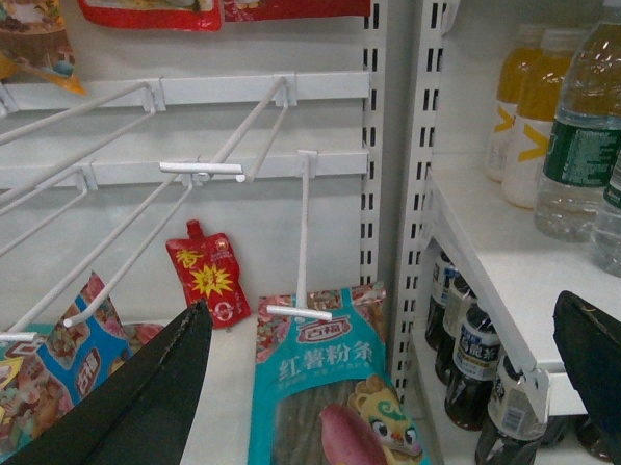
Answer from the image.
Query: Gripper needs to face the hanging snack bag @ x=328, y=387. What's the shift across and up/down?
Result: Left by 2.6cm, down by 35.1cm.
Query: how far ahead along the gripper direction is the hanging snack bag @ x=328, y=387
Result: 25.7cm.
